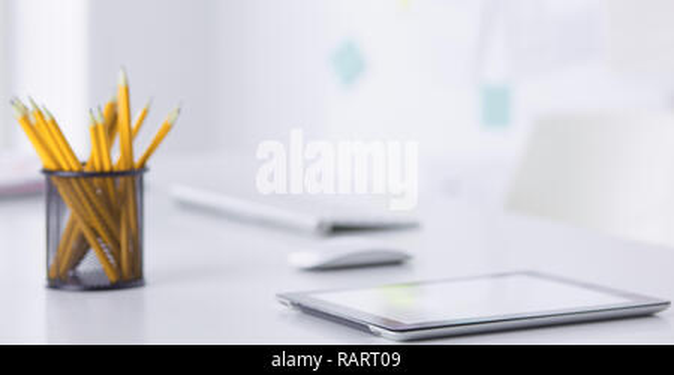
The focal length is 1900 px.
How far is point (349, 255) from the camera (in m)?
1.723
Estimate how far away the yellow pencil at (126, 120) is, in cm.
161.6
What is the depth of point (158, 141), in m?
1.635
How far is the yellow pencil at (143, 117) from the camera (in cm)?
165.1
